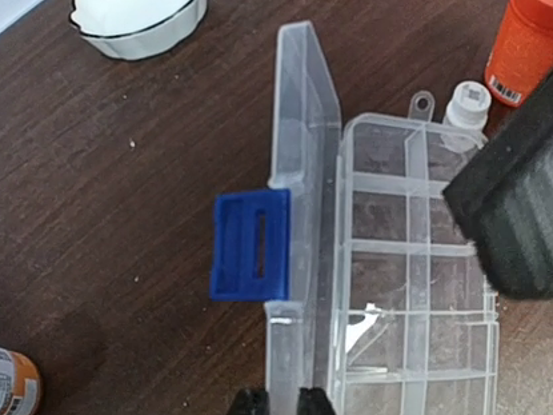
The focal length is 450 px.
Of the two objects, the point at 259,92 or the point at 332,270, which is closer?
the point at 332,270

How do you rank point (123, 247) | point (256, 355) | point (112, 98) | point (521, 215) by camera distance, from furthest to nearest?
1. point (112, 98)
2. point (123, 247)
3. point (256, 355)
4. point (521, 215)

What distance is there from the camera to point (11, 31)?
0.447 metres

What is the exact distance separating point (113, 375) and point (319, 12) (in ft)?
1.131

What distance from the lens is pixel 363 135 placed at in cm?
16.9

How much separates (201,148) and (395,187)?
202 mm

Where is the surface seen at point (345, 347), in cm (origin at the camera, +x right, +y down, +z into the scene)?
(2.5, 5.0, 15.4)

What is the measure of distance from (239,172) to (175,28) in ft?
0.483

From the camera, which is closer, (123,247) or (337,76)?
(123,247)

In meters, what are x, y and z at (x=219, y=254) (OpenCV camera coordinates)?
(-0.013, 0.011, 0.103)

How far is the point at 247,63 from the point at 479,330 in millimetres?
288

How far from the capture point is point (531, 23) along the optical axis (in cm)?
24.3

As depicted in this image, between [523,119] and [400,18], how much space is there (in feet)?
1.125

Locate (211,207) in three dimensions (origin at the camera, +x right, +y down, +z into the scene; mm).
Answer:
(-46, 0, 316)

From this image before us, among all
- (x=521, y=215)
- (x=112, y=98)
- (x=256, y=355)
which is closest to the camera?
(x=521, y=215)

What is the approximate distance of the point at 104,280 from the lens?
0.303m

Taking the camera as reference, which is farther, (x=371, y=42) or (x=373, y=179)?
(x=371, y=42)

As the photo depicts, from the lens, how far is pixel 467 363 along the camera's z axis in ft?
0.525

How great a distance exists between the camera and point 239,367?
0.269 metres

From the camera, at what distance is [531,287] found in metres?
0.056

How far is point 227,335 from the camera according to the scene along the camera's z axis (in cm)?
27.8

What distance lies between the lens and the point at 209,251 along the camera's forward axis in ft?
0.991

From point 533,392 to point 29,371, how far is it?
0.329m
